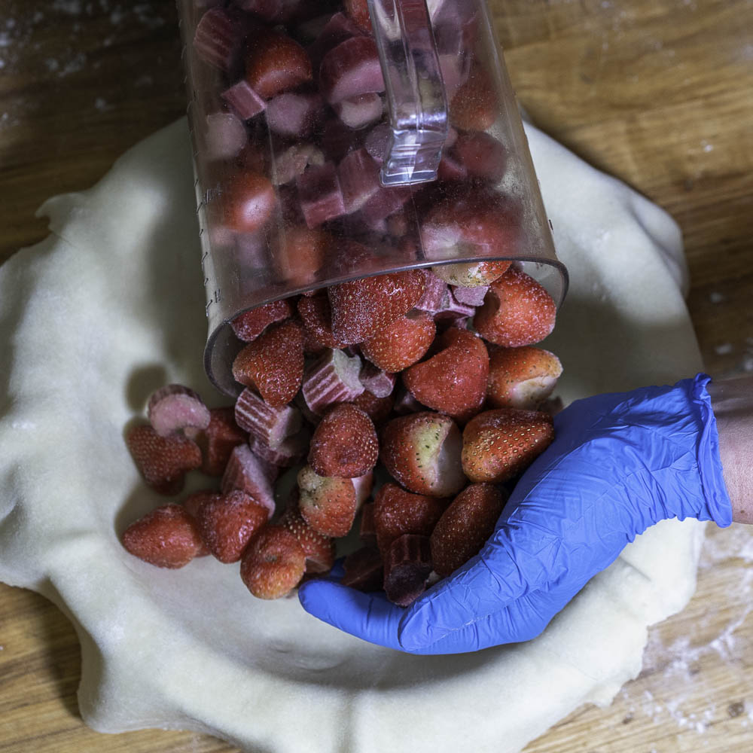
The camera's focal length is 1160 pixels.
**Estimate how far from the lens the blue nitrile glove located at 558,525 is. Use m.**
about 0.463 meters

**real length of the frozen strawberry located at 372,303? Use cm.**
about 4.0 centimeters

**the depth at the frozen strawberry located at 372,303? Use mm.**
about 457 millimeters

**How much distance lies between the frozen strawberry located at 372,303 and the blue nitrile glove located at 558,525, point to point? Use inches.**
about 4.5 inches

